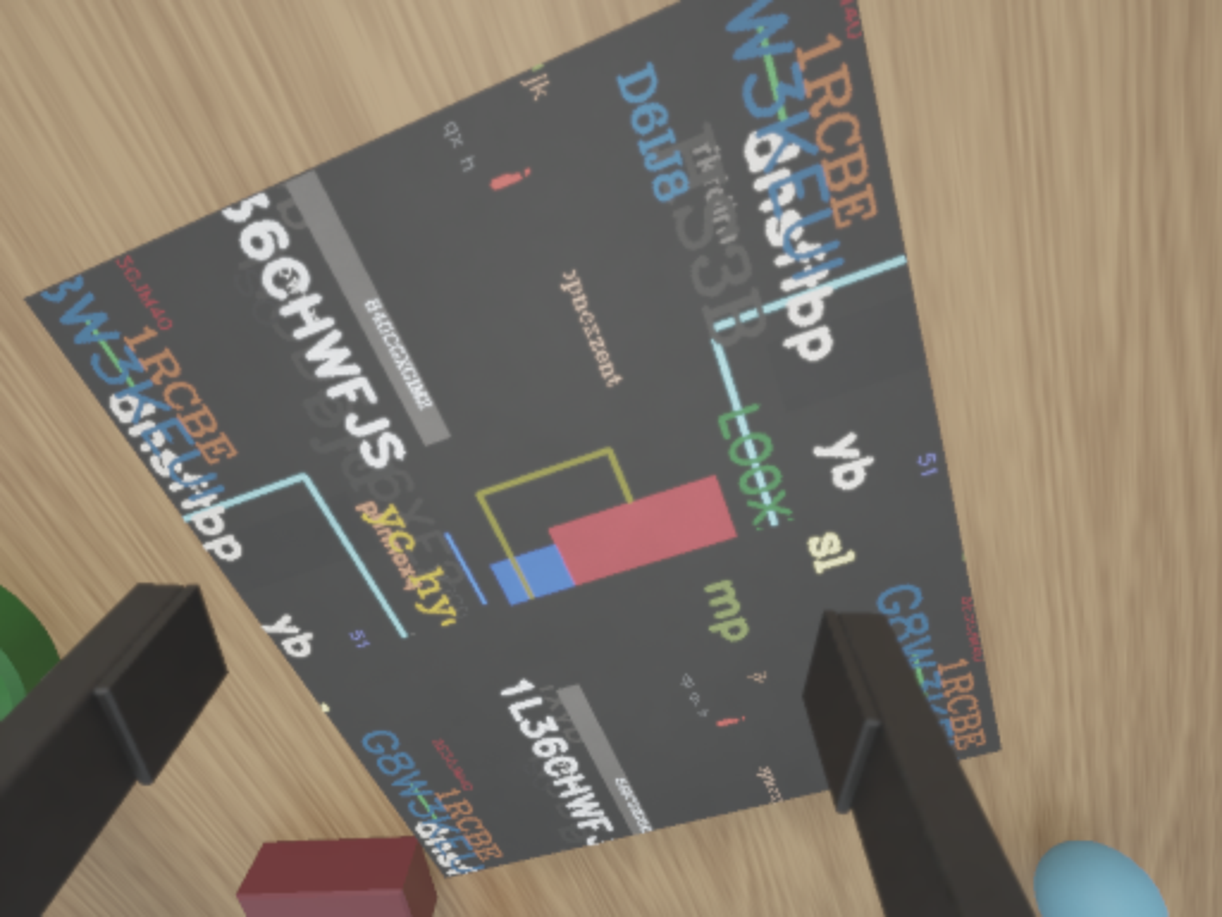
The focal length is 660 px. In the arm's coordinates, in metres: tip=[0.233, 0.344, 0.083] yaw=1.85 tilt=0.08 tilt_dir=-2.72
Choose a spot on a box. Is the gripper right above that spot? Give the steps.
Box: at (564, 428)
Going straight down, the gripper lands at: (555, 471)
Offset right in the picture ≈ 0.003 m
Offset up in the picture ≈ 0.013 m
Picture right, in the arm's axes = (cos(yaw), sin(yaw)) = (cos(1.85), sin(1.85)) = (-0.276, 0.961)
Picture up, in the arm's axes = (-sin(yaw), cos(yaw)) = (-0.961, -0.276)
Move = offset right × picture right + offset up × picture up = 0.003 × (-0.276, 0.961) + 0.013 × (-0.961, -0.276) = (-0.013, -0.001) m
Target = tip + move = (0.233, 0.344) + (-0.013, -0.001) = (0.220, 0.343) m
Distance to move = √((-0.013)² + (-0.001)²) = 0.013 m
Lined up (within 0.02 m)? 0.013 < 0.02, so yes
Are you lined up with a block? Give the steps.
Block: at (340, 879)
Going straight down, the gripper lands at: (555, 471)
Offset right in the picture ≈ -0.094 m
Offset up in the picture ≈ -0.206 m
Picture right, in the arm's axes = (cos(yaw), sin(yaw)) = (cos(1.85), sin(1.85)) = (-0.276, 0.961)
Picture up, in the arm's axes = (-sin(yaw), cos(yaw)) = (-0.961, -0.276)
Move = offset right × picture right + offset up × picture up = -0.094 × (-0.276, 0.961) + (-0.206) × (-0.961, -0.276) = (0.224, -0.033) m
Target = tip + move = (0.233, 0.344) + (0.224, -0.033) = (0.457, 0.311) m
Distance to move = √(0.224² + (-0.033)²) = 0.226 m
Lined up (within 0.02 m)? 0.226 ≥ 0.02, so no
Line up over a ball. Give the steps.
Ball: at (1094, 884)
Going straight down, the gripper lands at: (555, 471)
Offset right in the picture ≈ 0.212 m
Offset up in the picture ≈ -0.173 m
Picture right, in the arm's axes = (cos(yaw), sin(yaw)) = (cos(1.85), sin(1.85)) = (-0.276, 0.961)
Picture up, in the arm's axes = (-sin(yaw), cos(yaw)) = (-0.961, -0.276)
Move = offset right × picture right + offset up × picture up = 0.212 × (-0.276, 0.961) + (-0.173) × (-0.961, -0.276) = (0.108, 0.251) m
Target = tip + move = (0.233, 0.344) + (0.108, 0.251) = (0.341, 0.595) m
Distance to move = √(0.108² + 0.251²) = 0.273 m
Already lined up (within 0.02 m)? 0.273 ≥ 0.02, so no
